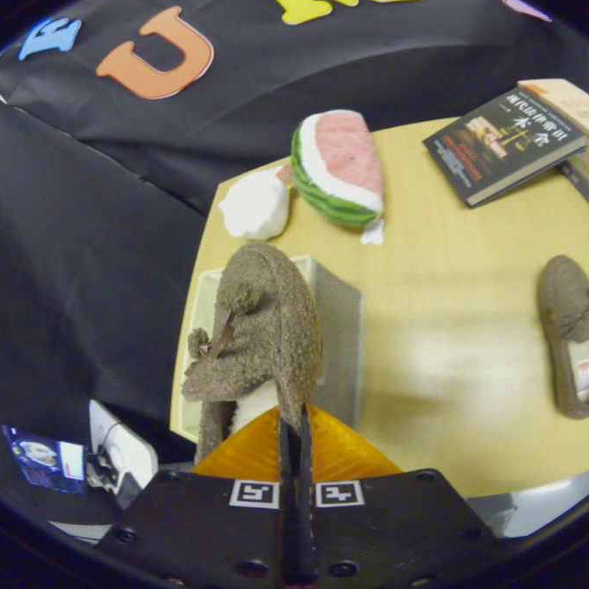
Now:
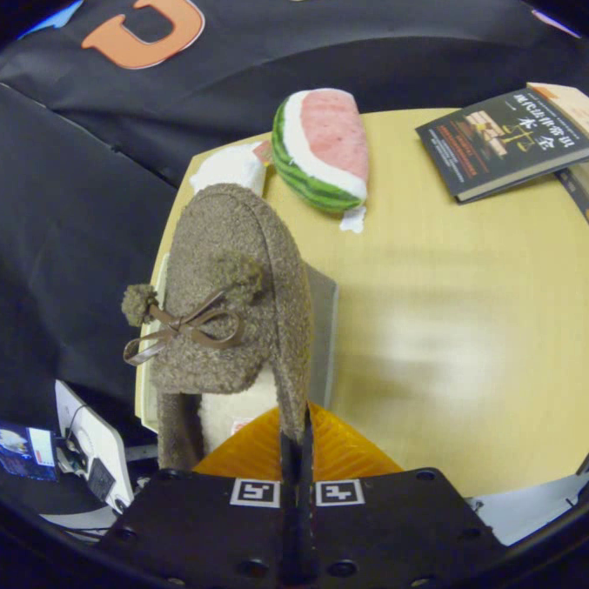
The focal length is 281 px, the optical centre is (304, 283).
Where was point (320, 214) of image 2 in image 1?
[342, 229]
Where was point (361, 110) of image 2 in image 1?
[370, 128]
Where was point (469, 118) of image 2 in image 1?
[469, 125]
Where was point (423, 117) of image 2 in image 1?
[427, 129]
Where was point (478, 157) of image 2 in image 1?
[481, 162]
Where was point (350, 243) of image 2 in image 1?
[371, 255]
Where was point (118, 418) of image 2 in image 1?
[153, 434]
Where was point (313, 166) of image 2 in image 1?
[331, 185]
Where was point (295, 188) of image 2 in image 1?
[317, 207]
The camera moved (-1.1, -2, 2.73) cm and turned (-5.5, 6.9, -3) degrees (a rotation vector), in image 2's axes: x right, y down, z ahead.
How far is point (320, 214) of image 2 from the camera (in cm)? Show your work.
In image 1: (342, 229)
Lens distortion: too large to triangulate
Estimated depth ≈ 46.5 cm
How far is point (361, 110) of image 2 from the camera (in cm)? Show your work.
In image 1: (370, 128)
Lens distortion: too large to triangulate
Estimated depth ≈ 56.5 cm
